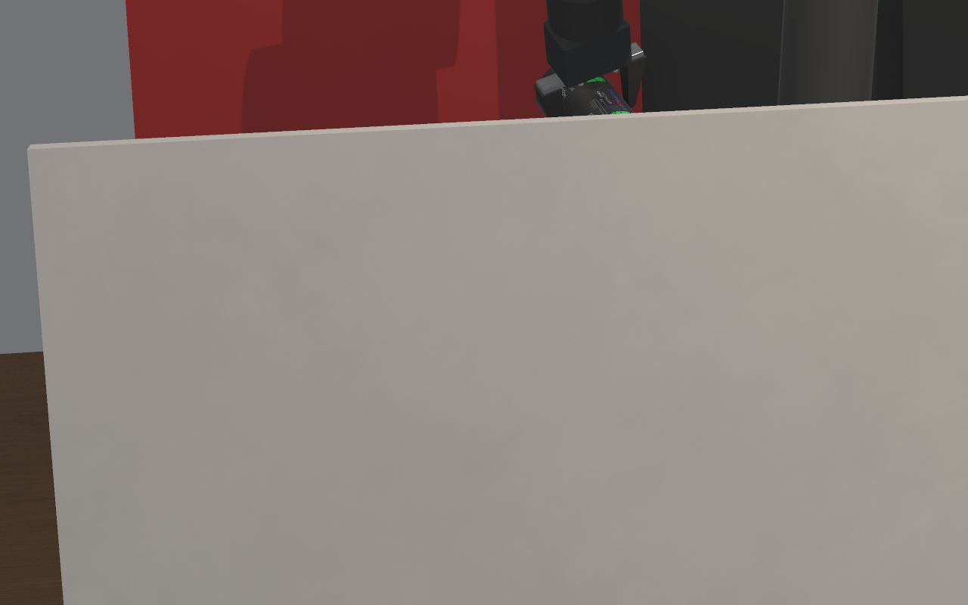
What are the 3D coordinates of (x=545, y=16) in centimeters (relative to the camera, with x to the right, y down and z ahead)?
(6.1, -28.3, 219.4)

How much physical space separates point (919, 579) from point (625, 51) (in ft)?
2.61

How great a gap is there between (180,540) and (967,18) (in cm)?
97.8

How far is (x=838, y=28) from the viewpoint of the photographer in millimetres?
1632

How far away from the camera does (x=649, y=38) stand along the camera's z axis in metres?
1.99

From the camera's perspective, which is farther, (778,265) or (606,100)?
(606,100)

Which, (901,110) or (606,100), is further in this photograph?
(606,100)

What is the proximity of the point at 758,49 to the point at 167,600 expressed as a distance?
95.8 cm

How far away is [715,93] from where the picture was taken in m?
1.98

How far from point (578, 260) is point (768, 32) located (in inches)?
32.89

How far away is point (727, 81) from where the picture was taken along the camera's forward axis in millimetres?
1978

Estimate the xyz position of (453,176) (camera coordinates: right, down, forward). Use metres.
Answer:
(-0.016, -0.066, 1.162)

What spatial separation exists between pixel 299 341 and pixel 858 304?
30.1 cm

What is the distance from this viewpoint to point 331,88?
7.169ft

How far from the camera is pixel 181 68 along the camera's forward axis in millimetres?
2165

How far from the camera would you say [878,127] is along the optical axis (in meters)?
1.18

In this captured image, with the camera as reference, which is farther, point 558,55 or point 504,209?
point 558,55

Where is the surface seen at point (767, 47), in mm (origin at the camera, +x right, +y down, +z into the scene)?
(250, -225, 1963)

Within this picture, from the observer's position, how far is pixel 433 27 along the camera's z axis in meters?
2.18

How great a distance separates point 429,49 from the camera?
7.178ft

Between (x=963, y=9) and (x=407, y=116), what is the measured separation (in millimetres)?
577
